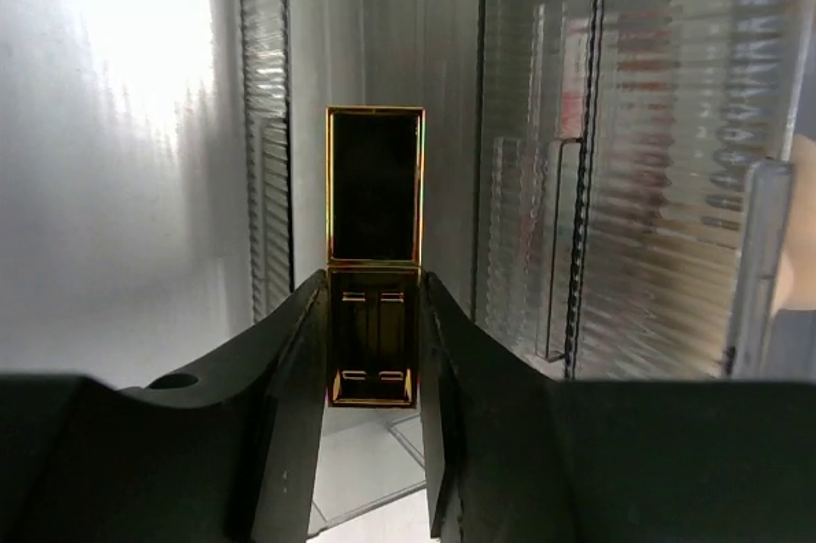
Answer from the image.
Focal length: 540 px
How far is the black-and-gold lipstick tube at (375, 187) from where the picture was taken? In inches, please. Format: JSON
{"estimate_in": 5.0}
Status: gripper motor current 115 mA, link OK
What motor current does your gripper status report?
The gripper motor current is reported as 115 mA.
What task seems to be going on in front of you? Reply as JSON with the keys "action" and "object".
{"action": "gripping", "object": "black item with gold edges"}
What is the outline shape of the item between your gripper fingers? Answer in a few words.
A tall, narrow rectangle
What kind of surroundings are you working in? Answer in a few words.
Grey metallic and ribbed clear panels
